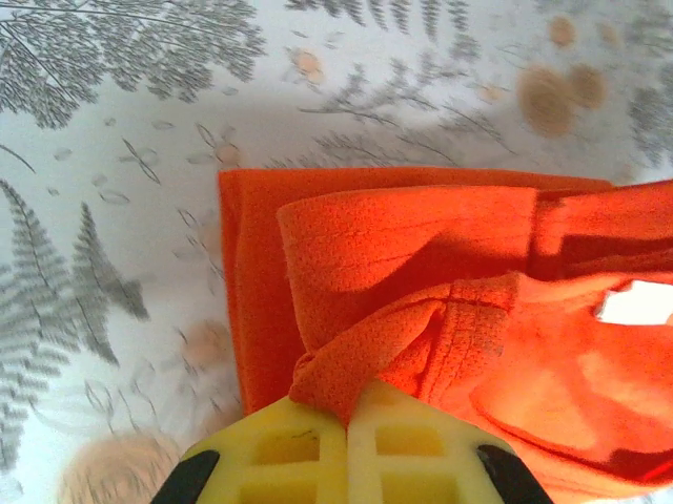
Input: Give the depth of pixel [373, 330] relative to the camera. (Unit: cm)
Output: 8.1
Input: In this picture, how far from the camera is pixel [188, 176]? (Unit: cm)
Output: 17.0
Input: Pick the nearer of pixel [442, 83] and pixel [196, 359].
Output: pixel [196, 359]
Input: Estimate the distance between the camera and pixel [58, 110]. (Unit: cm)
Output: 15.5
